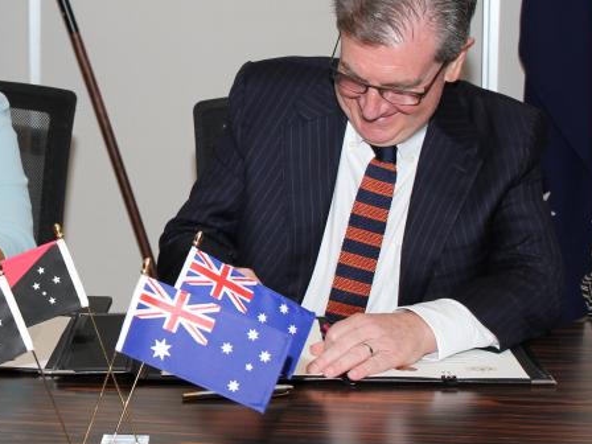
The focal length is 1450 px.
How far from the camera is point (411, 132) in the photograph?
2.72 metres

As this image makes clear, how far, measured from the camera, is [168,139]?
5.62 m

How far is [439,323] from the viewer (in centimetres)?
248

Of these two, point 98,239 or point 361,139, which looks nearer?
point 361,139

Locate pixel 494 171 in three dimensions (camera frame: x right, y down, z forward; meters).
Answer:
(0.37, -0.10, 2.79)

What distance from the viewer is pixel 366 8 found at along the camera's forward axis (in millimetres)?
2539

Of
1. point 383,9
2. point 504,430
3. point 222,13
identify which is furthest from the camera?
point 222,13

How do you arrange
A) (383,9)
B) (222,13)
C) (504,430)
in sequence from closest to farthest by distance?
(504,430) < (383,9) < (222,13)

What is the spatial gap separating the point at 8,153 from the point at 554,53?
8.81ft

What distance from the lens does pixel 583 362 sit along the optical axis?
252 cm

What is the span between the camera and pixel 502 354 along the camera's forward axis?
8.27ft

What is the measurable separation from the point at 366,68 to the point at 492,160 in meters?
0.37

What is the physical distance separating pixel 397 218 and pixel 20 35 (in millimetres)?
3097

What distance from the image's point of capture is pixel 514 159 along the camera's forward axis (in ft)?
9.22

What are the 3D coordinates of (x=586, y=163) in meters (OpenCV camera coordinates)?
(1.01, -0.21, 5.23)

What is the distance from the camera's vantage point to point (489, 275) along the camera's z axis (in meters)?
2.76

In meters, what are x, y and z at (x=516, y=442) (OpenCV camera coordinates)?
(0.31, 0.31, 2.08)

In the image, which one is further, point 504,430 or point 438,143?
point 438,143

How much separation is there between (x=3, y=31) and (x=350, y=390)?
3.60 metres

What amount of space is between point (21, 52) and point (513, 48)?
6.16 ft

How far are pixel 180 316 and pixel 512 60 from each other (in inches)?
151

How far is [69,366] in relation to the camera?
92.2 inches

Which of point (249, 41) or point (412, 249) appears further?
point (249, 41)
